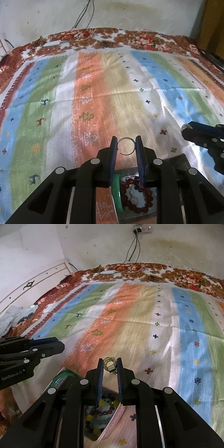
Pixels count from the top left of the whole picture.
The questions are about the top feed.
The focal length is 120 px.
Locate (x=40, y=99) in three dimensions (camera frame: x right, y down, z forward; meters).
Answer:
(-0.249, -0.041, 0.342)

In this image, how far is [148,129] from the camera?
0.285 m

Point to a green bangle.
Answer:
(117,190)

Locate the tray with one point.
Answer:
(133, 218)

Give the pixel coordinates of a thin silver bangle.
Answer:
[126,146]

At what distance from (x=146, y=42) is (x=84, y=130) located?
0.834 meters

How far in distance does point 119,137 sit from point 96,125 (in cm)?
6.5

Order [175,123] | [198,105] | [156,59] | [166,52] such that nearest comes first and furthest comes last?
[175,123] → [198,105] → [156,59] → [166,52]

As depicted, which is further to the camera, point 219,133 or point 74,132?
point 74,132

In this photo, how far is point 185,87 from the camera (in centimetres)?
42.4

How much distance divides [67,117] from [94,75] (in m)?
0.216

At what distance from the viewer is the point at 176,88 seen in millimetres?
408

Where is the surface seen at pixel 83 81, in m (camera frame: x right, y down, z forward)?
(-0.109, -0.112, 0.413)

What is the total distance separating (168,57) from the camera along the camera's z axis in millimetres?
660

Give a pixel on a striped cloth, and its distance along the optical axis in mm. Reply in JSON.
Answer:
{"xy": [90, 85], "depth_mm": 397}

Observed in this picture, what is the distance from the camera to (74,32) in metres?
0.764

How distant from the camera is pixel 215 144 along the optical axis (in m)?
0.081

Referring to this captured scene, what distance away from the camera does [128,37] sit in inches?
30.49

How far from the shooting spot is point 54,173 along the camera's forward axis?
2.54 inches

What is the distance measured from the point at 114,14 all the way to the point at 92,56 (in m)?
0.569

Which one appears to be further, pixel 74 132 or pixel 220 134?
pixel 74 132
